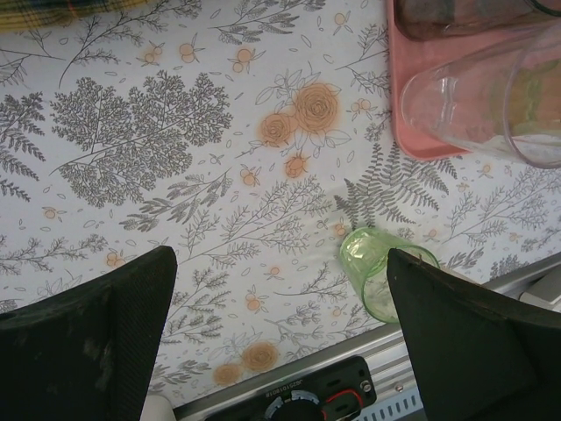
- Depth-wise, pixel (244, 164) or pixel (273, 384): which comes first? Use a full sentence.
- Of pixel (244, 164) and pixel (273, 384), the lower depth value goes to pixel (244, 164).
- i need the depth for pixel (319, 208)
Tell me briefly.
- The photo places pixel (319, 208) at a depth of 34.2 centimeters.
- More than 18 centimeters between the camera and pixel (284, 261)? Return a boolean.
- true
- Is pixel (416, 159) at a shallower depth than pixel (248, 54)? Return a boolean.
- false
